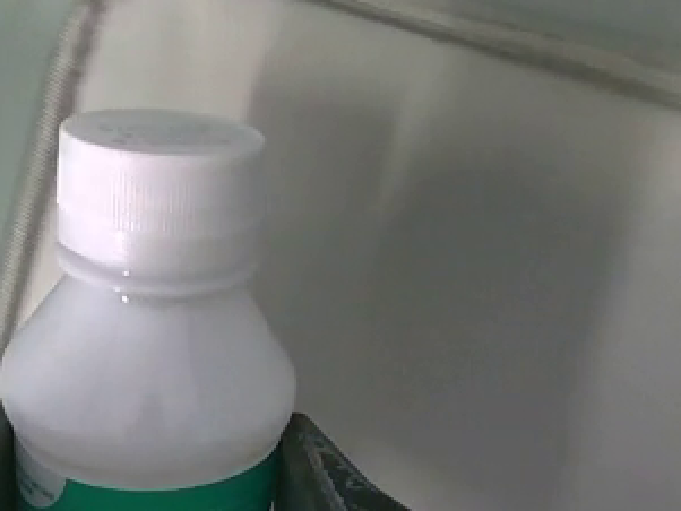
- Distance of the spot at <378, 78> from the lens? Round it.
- 16 centimetres.
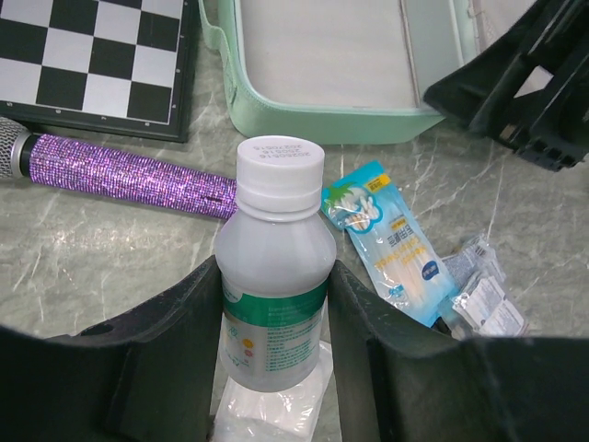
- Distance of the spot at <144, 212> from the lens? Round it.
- 33 centimetres.
